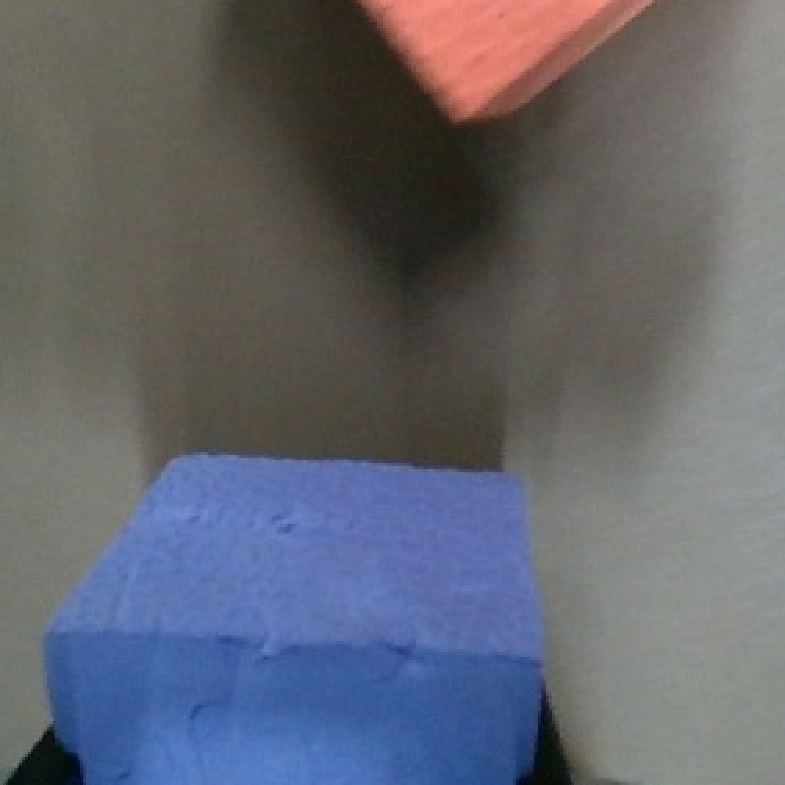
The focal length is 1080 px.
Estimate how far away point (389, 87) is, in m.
0.18
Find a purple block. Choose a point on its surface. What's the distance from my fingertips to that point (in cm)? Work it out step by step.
Where the fingertips would meet: at (315, 756), depth: about 16.4 cm
Purple block: at (298, 656), depth: about 12.3 cm
Forward = object depth - fingertip depth = 12.3 - 16.4 = -4.1 cm
Right of the fingertips: about 0.1 cm
Down from the fingertips: about -2.7 cm
Straight-line distance = sqrt(forward^2 + right^2 + down^2) = sqrt((-4.1)^2 + 0.1^2 + (-2.7)^2) = 4.9 cm
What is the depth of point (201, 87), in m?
0.19
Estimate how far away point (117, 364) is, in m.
0.21
